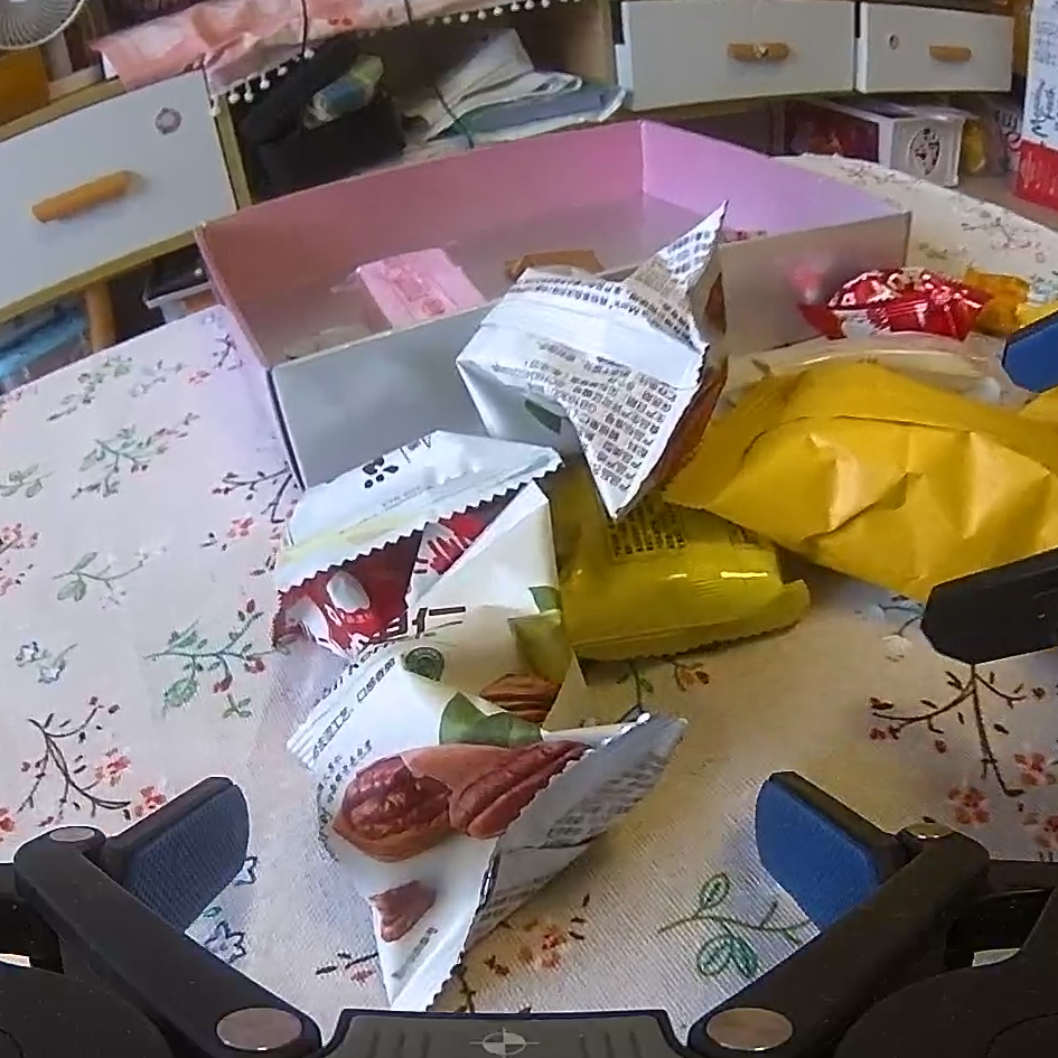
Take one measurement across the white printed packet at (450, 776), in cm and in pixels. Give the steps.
Actual span ≈ 5.0 cm
Edges: (347, 671), (550, 877)
Span in the image = √((550 − 347)² + (877 − 671)²) = 289 px
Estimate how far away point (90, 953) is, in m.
0.069
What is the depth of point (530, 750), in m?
0.119
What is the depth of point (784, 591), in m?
0.180
